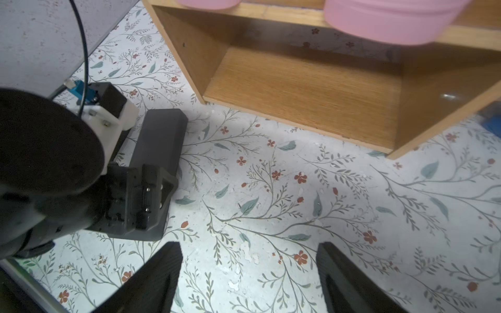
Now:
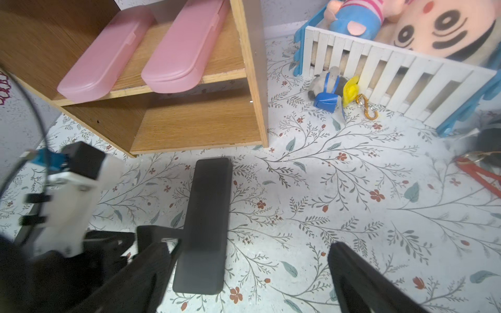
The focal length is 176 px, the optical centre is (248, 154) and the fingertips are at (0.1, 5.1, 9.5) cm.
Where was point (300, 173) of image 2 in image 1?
[439, 218]
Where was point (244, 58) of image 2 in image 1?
out of view
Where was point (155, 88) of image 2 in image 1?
[333, 20]
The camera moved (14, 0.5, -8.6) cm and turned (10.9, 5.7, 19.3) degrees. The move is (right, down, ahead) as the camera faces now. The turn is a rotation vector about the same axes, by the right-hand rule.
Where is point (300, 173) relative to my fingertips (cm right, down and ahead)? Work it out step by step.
In image 1: (439, 218)
Lens distortion: small
Without the rotation = (439, 218) rotated by (-10.9, -5.7, -19.3) degrees = (428, 186)
Parallax in x = 428 - 300 = 128 px
Pixels from centre = 428 - 248 = 180 px
Depth = (focal length * move right - pixels from centre * move ahead) / parallax = (176 * 14 - 180 * (-8.6)) / 128 = (2464 - (-1548)) / 128 = 4012 / 128 = 31.3 cm
Right of the camera: about 9.4 cm
Down from the camera: about 3.1 cm
From the fingertips = (right, down, depth) - fingertips = (9.4, 3.1, 31.3) - (0.1, 5.1, 9.5) = (9.3, -2.0, 21.8) cm
If I closed now, would that point be between the fingertips? no
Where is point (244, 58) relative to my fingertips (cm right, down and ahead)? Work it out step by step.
In image 1: out of view, so can't triangulate
Depth: about 19.6 cm
Right of the camera: about -0.4 cm
Down from the camera: about -10.1 cm
From the fingertips = (right, down, depth) - fingertips = (-0.4, -10.1, 19.6) - (0.1, 5.1, 9.5) = (-0.5, -15.2, 10.1) cm
If I closed now, would that point be between the fingertips? no
